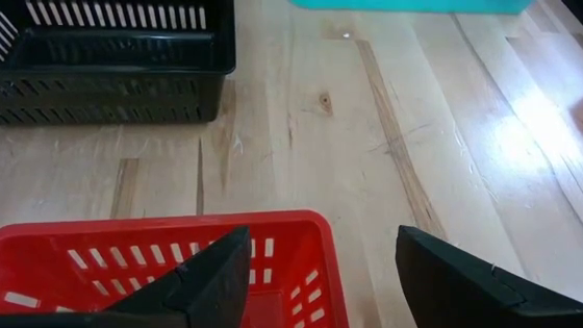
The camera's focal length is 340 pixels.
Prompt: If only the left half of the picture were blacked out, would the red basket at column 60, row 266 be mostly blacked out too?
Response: Yes

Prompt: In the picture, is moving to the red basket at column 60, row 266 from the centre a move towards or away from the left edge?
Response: Towards

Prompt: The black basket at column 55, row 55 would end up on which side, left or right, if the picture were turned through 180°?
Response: Right

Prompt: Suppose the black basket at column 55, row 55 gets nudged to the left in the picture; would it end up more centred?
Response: No

